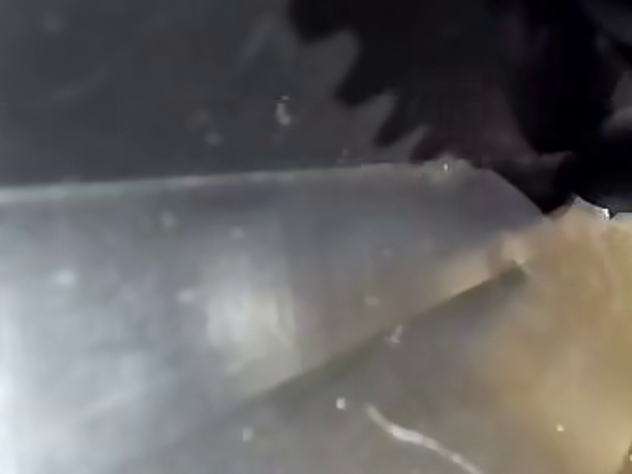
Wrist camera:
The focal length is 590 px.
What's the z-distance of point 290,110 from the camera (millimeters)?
Estimated at 78 millimeters.
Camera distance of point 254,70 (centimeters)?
7.2 centimeters.
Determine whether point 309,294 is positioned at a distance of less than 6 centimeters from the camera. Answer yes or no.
no
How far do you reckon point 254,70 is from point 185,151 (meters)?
Approximately 0.013 meters.
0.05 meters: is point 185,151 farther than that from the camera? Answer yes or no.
yes
